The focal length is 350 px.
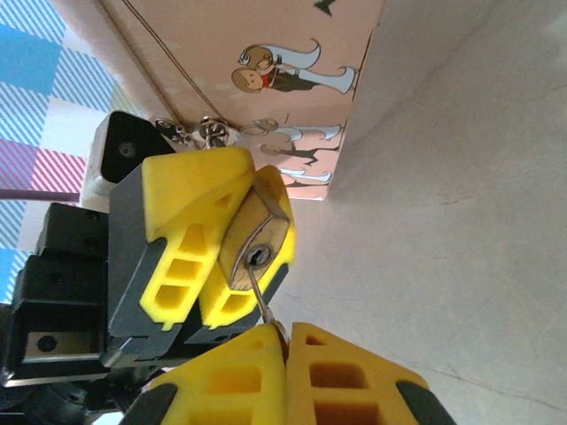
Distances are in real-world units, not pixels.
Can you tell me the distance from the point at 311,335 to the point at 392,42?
218 millimetres

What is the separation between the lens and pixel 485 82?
0.550 feet

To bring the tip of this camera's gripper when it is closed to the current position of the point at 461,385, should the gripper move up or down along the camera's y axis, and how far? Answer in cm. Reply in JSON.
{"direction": "down", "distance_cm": 4.0}

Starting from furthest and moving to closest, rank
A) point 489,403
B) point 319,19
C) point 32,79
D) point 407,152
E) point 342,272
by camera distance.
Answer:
point 32,79 > point 342,272 > point 407,152 > point 489,403 > point 319,19

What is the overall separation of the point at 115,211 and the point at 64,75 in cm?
59.6

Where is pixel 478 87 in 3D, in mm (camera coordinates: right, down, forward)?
(98, -62, 170)

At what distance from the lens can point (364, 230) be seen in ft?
0.73

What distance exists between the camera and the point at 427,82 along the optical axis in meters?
0.20

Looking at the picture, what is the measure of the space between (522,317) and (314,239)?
5.91 inches

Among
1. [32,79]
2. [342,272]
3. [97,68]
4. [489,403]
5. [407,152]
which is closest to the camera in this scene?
[489,403]

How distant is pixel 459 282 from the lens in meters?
0.16

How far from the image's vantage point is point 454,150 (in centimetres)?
17.6

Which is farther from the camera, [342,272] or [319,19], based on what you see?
[342,272]

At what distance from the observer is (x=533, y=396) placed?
0.13 metres

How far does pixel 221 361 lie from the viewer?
0.234ft

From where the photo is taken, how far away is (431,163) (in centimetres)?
18.7

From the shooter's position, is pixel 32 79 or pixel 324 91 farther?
pixel 32 79

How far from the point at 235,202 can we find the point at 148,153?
98 mm

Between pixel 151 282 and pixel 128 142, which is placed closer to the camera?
pixel 151 282

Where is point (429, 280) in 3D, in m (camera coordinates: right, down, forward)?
(0.075, 0.033, 0.174)

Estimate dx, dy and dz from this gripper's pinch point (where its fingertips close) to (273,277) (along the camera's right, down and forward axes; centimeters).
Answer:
(-0.4, -1.0, 4.4)

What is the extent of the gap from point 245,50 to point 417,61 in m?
0.15

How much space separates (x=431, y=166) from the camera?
0.19 meters

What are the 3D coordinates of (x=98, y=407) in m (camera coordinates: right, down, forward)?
(-0.088, 0.095, 0.169)

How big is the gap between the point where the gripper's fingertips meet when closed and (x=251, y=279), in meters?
0.03

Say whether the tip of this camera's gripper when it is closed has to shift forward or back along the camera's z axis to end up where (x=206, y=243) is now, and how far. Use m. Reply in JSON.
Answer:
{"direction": "forward", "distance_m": 0.021}

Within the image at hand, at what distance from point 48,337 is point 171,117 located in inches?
3.61
